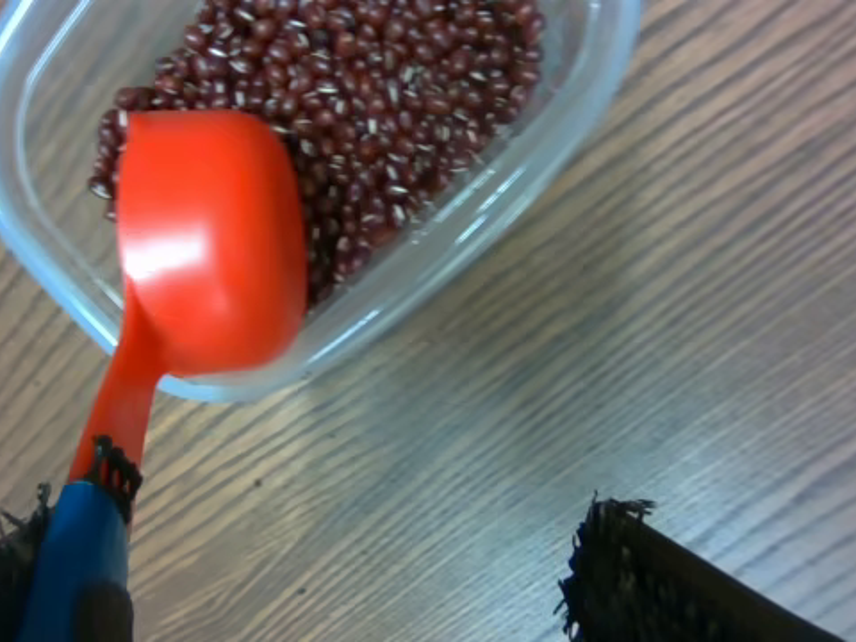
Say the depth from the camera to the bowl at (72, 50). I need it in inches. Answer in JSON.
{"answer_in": 6.0}
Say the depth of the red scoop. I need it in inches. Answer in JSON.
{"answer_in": 5.0}
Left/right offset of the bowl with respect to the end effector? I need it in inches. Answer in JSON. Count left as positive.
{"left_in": 2.9}
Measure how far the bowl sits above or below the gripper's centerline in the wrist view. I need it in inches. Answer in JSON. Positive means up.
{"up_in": 2.8}
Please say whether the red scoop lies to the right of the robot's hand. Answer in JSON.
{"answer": false}
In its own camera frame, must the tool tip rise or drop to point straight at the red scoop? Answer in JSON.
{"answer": "up"}
